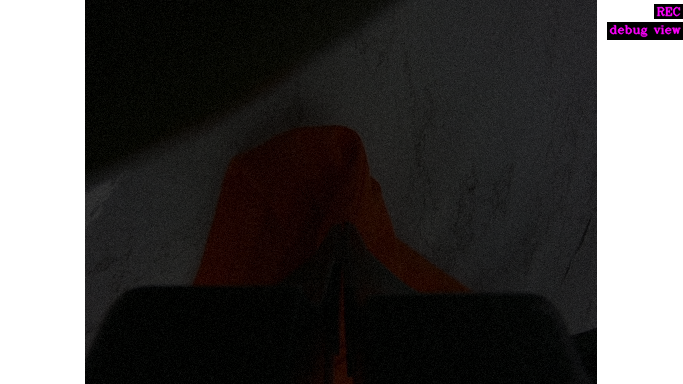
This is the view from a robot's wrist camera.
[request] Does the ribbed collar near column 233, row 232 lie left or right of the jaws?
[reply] Hmm, left.
